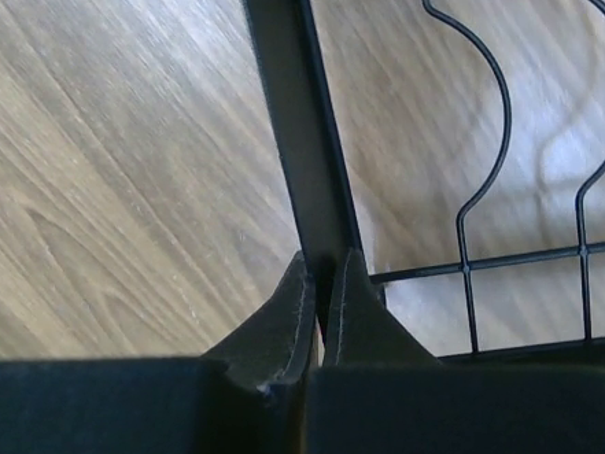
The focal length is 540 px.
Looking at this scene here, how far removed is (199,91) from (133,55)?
26 millimetres

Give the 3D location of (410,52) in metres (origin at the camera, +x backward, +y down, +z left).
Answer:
(-0.169, -0.057, -0.035)

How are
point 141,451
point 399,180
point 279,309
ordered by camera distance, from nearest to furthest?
point 141,451, point 279,309, point 399,180

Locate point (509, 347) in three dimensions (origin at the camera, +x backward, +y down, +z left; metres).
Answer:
(-0.206, 0.047, -0.081)

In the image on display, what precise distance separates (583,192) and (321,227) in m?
0.10

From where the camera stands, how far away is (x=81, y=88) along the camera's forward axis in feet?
0.65

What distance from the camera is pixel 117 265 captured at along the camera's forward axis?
22.5cm

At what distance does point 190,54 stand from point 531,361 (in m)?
0.17

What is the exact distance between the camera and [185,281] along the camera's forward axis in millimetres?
222

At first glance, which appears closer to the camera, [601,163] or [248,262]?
[601,163]

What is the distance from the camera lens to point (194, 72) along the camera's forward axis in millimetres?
186

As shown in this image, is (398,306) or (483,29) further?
(398,306)

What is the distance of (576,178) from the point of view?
0.573ft

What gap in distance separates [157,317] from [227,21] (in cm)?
12.4

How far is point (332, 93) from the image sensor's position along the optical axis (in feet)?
0.59

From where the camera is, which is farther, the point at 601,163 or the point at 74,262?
the point at 74,262

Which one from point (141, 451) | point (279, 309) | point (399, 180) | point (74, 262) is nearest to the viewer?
point (141, 451)

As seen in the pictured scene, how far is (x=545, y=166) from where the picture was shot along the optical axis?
17.5 cm

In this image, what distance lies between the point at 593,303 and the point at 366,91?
11.4 cm

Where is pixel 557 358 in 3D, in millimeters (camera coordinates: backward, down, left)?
(-195, 49, -95)

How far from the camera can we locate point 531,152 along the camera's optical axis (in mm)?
174

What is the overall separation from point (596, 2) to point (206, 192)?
0.15 meters

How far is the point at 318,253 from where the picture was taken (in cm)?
13.2
